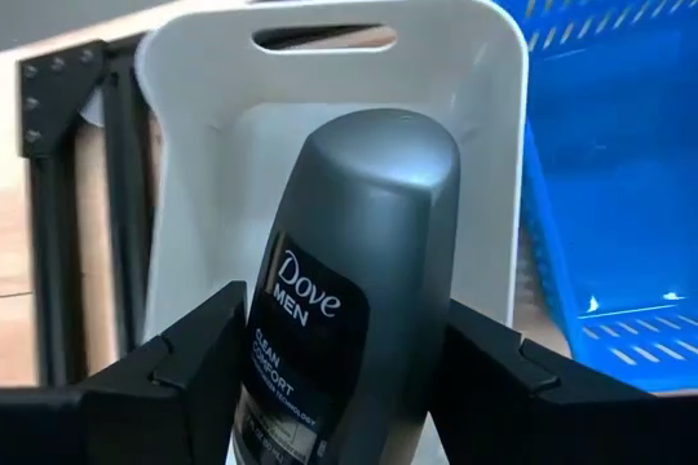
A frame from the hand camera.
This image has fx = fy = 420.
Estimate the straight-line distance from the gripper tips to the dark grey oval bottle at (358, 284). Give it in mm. 43 mm
